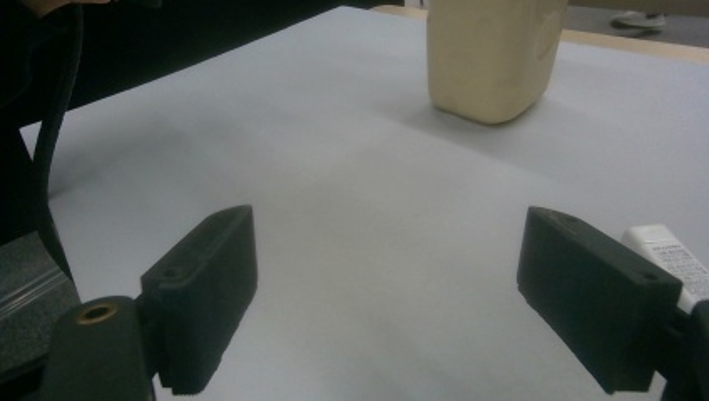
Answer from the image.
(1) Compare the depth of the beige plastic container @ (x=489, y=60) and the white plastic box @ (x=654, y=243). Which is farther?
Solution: beige plastic container
